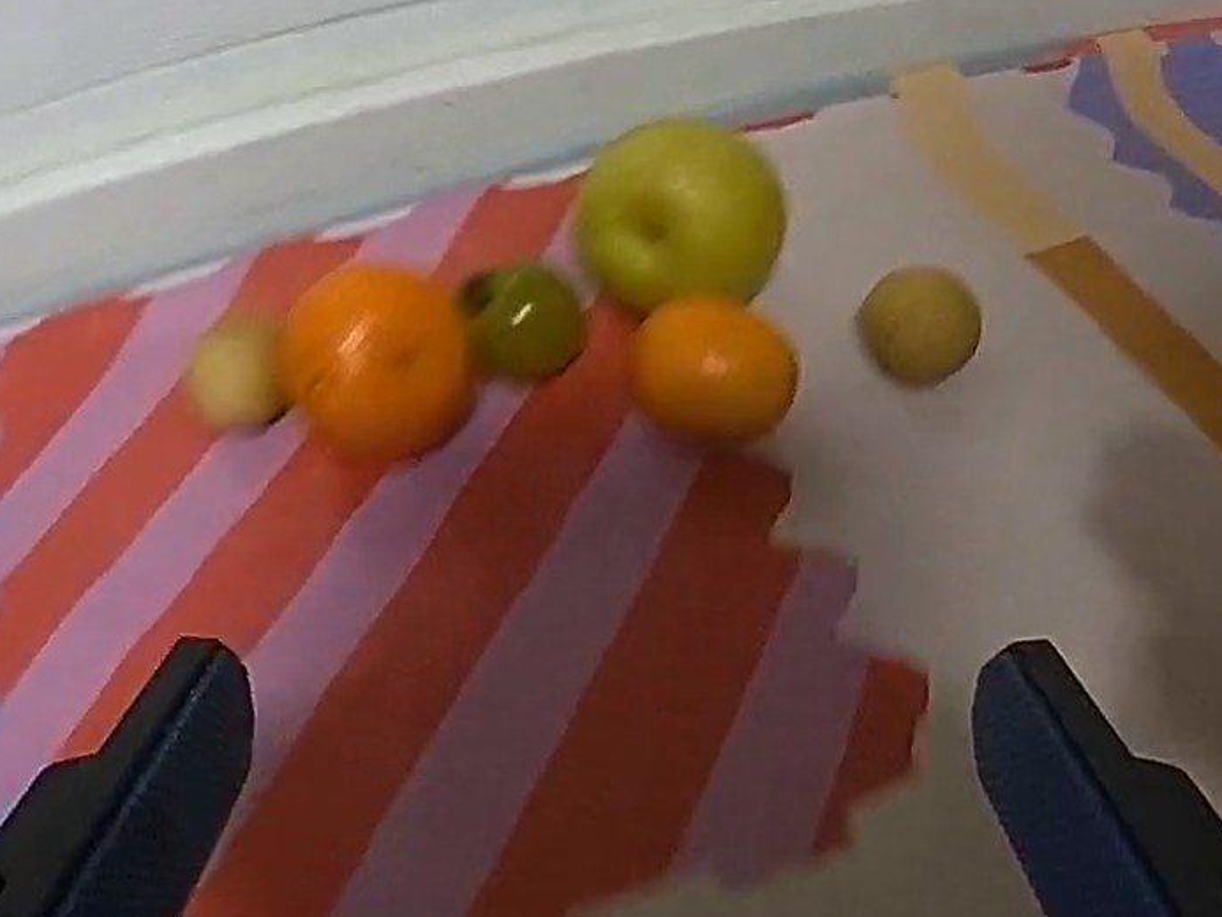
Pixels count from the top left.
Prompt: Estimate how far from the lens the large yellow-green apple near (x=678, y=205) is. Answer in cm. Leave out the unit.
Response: 23

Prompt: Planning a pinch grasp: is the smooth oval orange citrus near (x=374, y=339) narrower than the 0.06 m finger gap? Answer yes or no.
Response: yes

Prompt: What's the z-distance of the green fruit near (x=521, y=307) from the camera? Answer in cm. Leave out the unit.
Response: 24

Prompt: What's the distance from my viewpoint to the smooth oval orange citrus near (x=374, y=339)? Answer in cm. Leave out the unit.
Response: 21

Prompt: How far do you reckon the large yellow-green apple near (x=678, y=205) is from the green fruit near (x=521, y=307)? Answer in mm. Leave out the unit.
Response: 41

